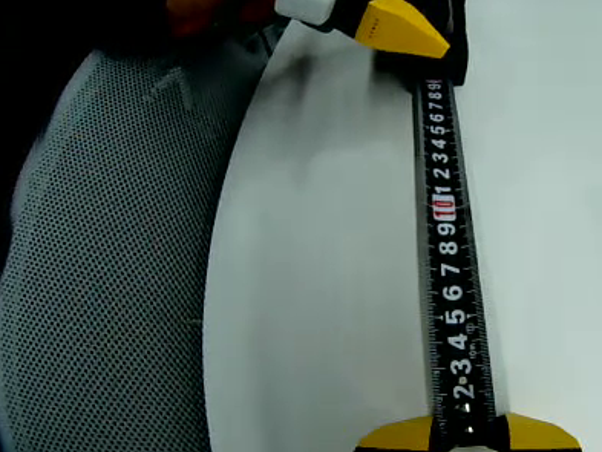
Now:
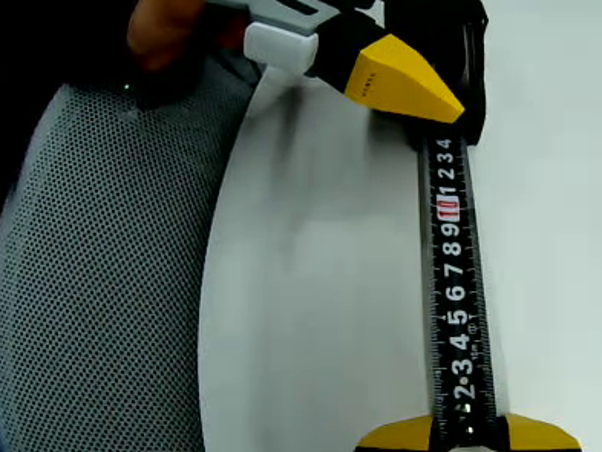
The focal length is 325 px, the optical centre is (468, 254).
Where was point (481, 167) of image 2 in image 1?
[470, 101]
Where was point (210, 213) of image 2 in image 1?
[228, 159]
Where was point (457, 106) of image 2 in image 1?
[444, 43]
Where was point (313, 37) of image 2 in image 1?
out of view
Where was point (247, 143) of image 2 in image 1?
[263, 101]
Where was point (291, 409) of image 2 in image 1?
[294, 310]
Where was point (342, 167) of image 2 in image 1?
[350, 109]
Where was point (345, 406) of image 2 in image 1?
[346, 299]
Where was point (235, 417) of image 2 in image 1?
[237, 330]
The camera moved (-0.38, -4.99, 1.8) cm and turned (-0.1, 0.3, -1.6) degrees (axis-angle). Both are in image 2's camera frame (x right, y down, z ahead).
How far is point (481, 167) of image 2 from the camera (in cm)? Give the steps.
Match in image 1: (470, 101)
Lens distortion: too large to triangulate
Depth ≈ 16.8 cm
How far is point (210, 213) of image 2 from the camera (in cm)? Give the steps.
Match in image 1: (228, 159)
Lens distortion: too large to triangulate
Depth ≈ 17.1 cm
